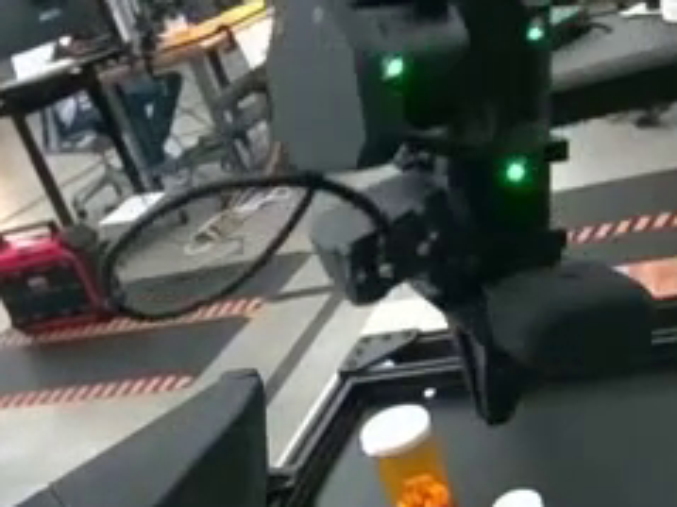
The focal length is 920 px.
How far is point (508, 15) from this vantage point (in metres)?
0.373

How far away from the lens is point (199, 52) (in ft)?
15.184

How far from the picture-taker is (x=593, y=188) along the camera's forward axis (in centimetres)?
323.2

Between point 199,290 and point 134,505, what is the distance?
3.711 meters

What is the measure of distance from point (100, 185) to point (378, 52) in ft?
15.103

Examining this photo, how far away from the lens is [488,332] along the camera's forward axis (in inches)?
15.95

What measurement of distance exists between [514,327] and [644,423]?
0.294m

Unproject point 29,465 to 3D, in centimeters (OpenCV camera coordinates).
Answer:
(-93.0, 64.4, 285.6)

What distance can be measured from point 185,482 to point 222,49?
15.861 ft

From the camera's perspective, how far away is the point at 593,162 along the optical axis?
3.476 m

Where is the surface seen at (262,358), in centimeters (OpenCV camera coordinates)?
(-23.8, 33.4, 296.0)

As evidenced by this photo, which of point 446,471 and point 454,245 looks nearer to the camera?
point 454,245

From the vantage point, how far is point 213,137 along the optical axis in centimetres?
477.5

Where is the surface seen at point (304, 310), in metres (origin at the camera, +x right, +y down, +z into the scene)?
(-0.111, 0.196, 3.200)

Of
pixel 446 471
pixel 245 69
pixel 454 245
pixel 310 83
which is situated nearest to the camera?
pixel 310 83

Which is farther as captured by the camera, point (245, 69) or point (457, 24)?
point (245, 69)

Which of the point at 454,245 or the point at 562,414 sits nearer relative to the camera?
the point at 454,245

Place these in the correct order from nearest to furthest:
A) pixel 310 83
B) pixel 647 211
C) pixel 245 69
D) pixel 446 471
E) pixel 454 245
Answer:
pixel 310 83 → pixel 454 245 → pixel 446 471 → pixel 647 211 → pixel 245 69

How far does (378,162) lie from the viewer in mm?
349

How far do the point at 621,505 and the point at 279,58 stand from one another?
13.56 inches

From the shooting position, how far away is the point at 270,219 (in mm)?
4243

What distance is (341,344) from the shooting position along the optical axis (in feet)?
9.405

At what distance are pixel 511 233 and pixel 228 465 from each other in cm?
32.7
